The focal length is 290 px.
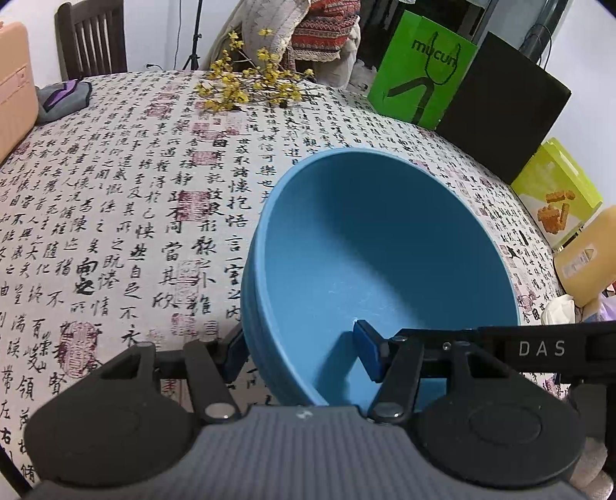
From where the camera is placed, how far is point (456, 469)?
0.04 metres

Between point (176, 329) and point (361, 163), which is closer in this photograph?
point (361, 163)

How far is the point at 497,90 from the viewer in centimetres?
50.1

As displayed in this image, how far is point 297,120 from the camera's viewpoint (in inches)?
19.54

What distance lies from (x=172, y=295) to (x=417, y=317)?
0.21 metres

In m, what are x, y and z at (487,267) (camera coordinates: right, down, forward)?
(0.112, 0.007, 0.153)

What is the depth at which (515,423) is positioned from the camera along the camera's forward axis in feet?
0.14

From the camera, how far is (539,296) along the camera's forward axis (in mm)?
395

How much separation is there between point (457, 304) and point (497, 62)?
0.68 m

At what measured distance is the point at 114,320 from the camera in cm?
21.7

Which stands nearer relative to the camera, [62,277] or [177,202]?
[62,277]

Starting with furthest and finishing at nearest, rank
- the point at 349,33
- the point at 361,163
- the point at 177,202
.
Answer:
the point at 349,33 > the point at 177,202 > the point at 361,163

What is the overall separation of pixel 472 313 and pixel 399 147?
47.3cm

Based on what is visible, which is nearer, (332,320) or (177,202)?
(332,320)

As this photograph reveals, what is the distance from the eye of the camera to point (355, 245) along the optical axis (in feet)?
0.56

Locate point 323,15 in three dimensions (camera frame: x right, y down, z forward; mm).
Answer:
(67, -917, 810)

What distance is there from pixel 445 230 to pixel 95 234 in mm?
336

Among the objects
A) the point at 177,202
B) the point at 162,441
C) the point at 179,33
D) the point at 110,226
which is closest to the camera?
the point at 162,441

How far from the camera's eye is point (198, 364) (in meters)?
0.08

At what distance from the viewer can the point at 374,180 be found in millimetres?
157

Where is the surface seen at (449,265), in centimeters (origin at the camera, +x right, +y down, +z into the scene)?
(9.2, 0.6, 16.9)

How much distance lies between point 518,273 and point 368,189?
43.3 centimetres

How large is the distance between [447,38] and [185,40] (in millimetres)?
1589
